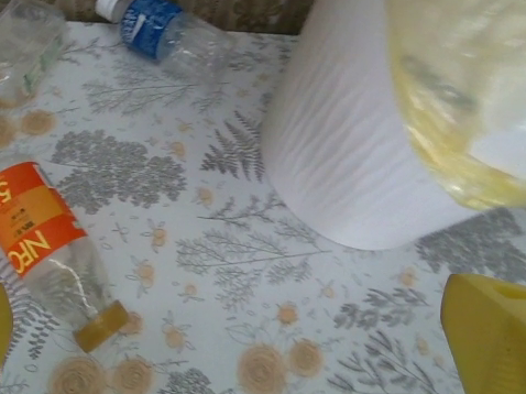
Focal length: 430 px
[request] Tell me which way, left or right, the TCP should go for the orange-label bottle at (31,221). Use a full sentence.
[reply] With the gripper as reference, the orange-label bottle at (31,221) sits to the left.
[request] Along the line the hand is pointing, how far ahead of the fingertips does the blue label at (149,14) lie? A rough figure will do. Use a full sentence.
[reply] The forward offset of the blue label at (149,14) from the gripper's fingertips along the gripper's pointing direction is 40 cm.
[request] At what distance from the camera does the orange-label bottle at (31,221) appear? A rough figure will do. Use a full sentence.
[reply] The orange-label bottle at (31,221) sits 32 cm from the camera.
[request] To grab the blue label at (149,14), do I steer left or right? Use a full sentence.
[reply] In the photo, the blue label at (149,14) is found to the left of the gripper.
